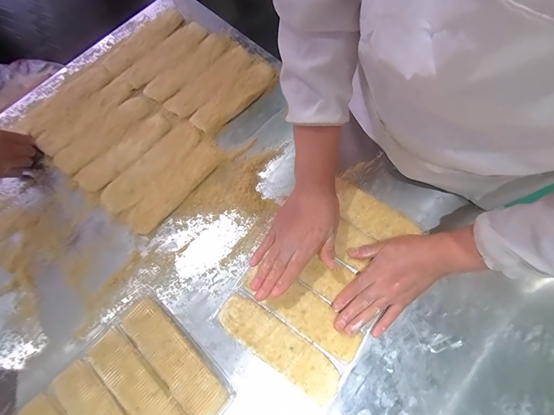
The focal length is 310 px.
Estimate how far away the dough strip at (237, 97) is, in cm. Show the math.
Edges: (198, 128), (272, 68)
Actual size ≈ 18.0 cm
Apparent size = √((272 − 198)² + (128 − 68)²) = 95 px
Distance = focal length × actual size ÷ apparent size = 310 × 18.0 ÷ 95 = 58.7 cm
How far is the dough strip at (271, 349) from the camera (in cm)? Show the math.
Edges: (223, 304), (335, 392)
Actual size ≈ 20.5 cm
Apparent size = √((335 − 223)² + (392 − 304)²) = 142 px
Distance = focal length × actual size ÷ apparent size = 310 × 20.5 ÷ 142 = 44.8 cm
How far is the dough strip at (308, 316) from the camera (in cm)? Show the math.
Edges: (269, 298), (352, 360)
Actual size ≈ 15.2 cm
Apparent size = √((352 − 269)² + (360 − 298)²) = 104 px
Distance = focal length × actual size ÷ apparent size = 310 × 15.2 ÷ 104 = 45.3 cm
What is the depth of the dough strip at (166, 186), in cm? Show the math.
Edges: (214, 144), (130, 227)
Actual size ≈ 20.3 cm
Apparent size = √((214 − 130)² + (227 − 144)²) = 118 px
Distance = focal length × actual size ÷ apparent size = 310 × 20.3 ÷ 118 = 53.3 cm
